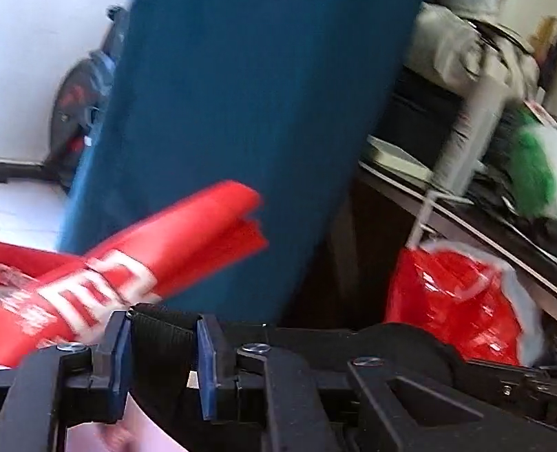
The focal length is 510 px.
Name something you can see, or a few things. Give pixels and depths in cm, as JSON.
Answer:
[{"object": "rolled red bag", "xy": [116, 275], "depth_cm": 34.2}, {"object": "blue curtain", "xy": [274, 48], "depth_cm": 47.8}]

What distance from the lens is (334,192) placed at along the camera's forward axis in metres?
0.58

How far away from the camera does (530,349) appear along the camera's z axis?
1.634 feet

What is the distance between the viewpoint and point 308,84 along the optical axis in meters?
0.50

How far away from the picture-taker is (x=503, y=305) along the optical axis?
0.49m

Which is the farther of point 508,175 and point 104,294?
point 508,175

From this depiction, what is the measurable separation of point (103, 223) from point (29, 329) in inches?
9.70

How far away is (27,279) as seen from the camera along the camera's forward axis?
1.173ft

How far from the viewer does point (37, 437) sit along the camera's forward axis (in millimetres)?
64

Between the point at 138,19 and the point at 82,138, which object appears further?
the point at 82,138

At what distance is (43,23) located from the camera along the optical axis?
1789 millimetres

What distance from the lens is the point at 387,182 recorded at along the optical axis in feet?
1.99

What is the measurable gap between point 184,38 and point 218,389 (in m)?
0.42

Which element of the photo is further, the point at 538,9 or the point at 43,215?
the point at 43,215

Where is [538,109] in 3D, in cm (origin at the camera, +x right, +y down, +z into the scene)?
(38.1, -15.8, 65.7)

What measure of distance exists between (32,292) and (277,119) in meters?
0.30

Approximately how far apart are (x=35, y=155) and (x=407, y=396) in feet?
7.25

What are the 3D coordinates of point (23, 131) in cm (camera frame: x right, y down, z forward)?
(-106.3, -39.9, 194.0)
